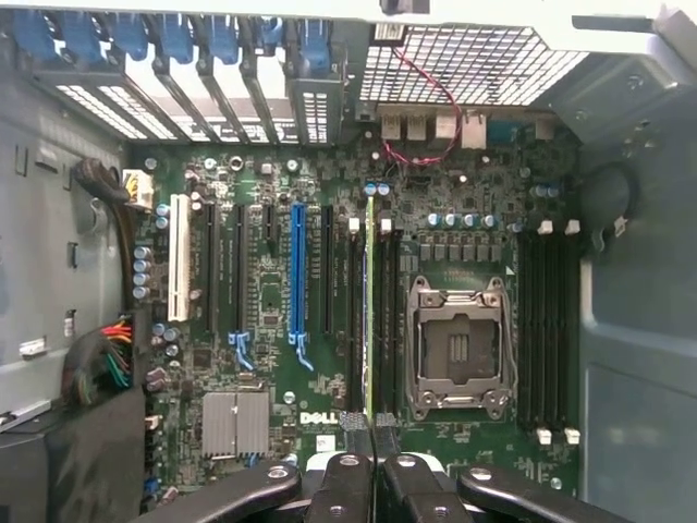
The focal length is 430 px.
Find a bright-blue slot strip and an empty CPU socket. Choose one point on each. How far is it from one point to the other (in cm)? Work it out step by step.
Bright-blue slot strip: at (296, 272), depth ≈ 30.2 cm
Empty CPU socket: at (457, 343), depth ≈ 31.1 cm
Difference in the image plane ≈ 12.7 cm
Depth difference = 31.1 - 30.2 = 0.9 cm
Distance = √(difference in the image plane² + depth difference²) = √(12.7² + 0.9²) = 12.7 cm
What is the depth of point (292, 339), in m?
0.299
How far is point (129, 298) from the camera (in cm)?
30.3
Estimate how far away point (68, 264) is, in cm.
24.1
